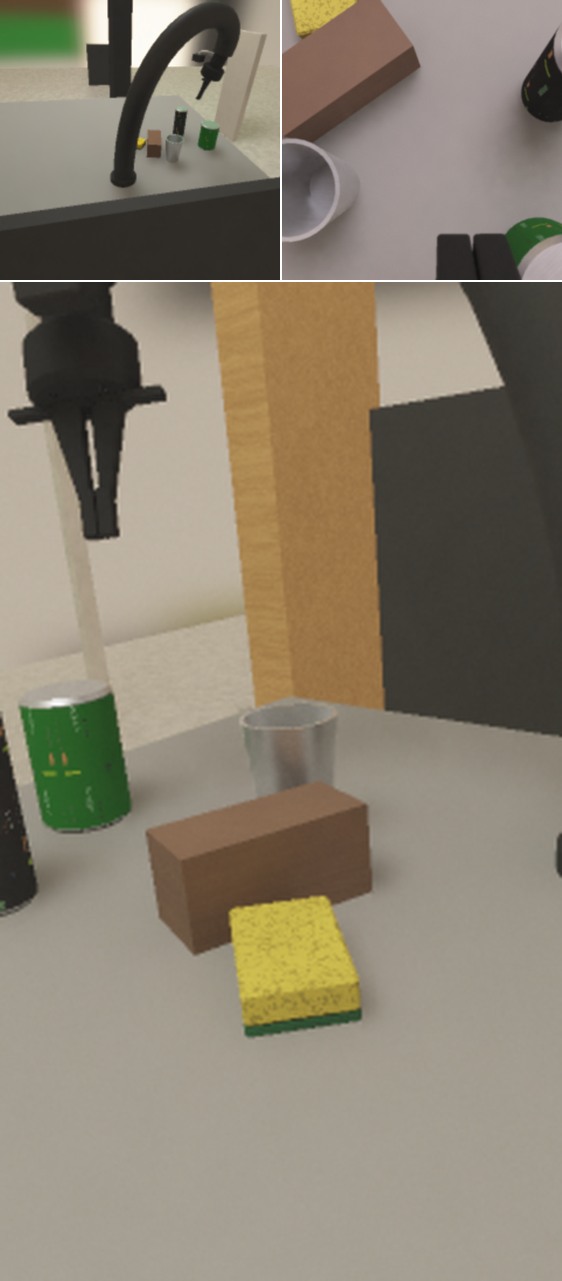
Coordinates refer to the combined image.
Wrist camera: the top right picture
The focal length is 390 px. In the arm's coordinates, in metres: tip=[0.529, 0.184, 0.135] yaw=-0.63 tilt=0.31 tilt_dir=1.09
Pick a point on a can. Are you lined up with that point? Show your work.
Can: pixel (561, 253)
Going straight down, the gripper lands at: (464, 204)
Error right in the picture ≈ 0.058 m
Error up in the picture ≈ -0.022 m
Picture right, in the arm's axes = (cos(yaw), sin(yaw)) = (cos(-0.63), sin(-0.63)) = (0.808, -0.589)
Picture up, in the arm's axes = (-sin(yaw), cos(yaw)) = (0.589, 0.808)
Move = error right × picture right + error up × picture up = 0.058 × (0.808, -0.589) + (-0.022) × (0.589, 0.808) = (0.034, -0.052) m
Goal = tip + move = (0.529, 0.184) + (0.034, -0.052) = (0.563, 0.132) m
Length of the move = √(0.034² + (-0.052)²) = 0.062 m
Lined up (within 0.02 m)? 0.062 ≥ 0.02, so no
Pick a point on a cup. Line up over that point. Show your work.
Cup: pixel (295, 189)
Going straight down, the gripper lands at: (464, 204)
Error right in the picture ≈ -0.142 m
Error up in the picture ≈ 0.014 m
Picture right, in the arm's axes = (cos(yaw), sin(yaw)) = (cos(-0.63), sin(-0.63)) = (0.808, -0.589)
Picture up, in the arm's axes = (-sin(yaw), cos(yaw)) = (0.589, 0.808)
Move = error right × picture right + error up × picture up = -0.142 × (0.808, -0.589) + 0.014 × (0.589, 0.808) = (-0.106, 0.095) m
Goal = tip + move = (0.529, 0.184) + (-0.106, 0.095) = (0.423, 0.279) m
Length of the move = √((-0.106)² + 0.095²) = 0.142 m
Already lined up (within 0.02 m)? 0.142 ≥ 0.02, so no
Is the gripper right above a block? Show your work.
Block: pixel (335, 71)
Going straight down, the gripper lands at: (464, 204)
Error right in the picture ≈ -0.100 m
Error up in the picture ≈ 0.107 m
Picture right, in the arm's axes = (cos(yaw), sin(yaw)) = (cos(-0.63), sin(-0.63)) = (0.808, -0.589)
Picture up, in the arm's axes = (-sin(yaw), cos(yaw)) = (0.589, 0.808)
Move = error right × picture right + error up × picture up = -0.100 × (0.808, -0.589) + 0.107 × (0.589, 0.808) = (-0.018, 0.145) m
Goal = tip + move = (0.529, 0.184) + (-0.018, 0.145) = (0.511, 0.329) m
Length of the move = √((-0.018)² + 0.145²) = 0.146 m
Lined up (within 0.02 m)? 0.146 ≥ 0.02, so no
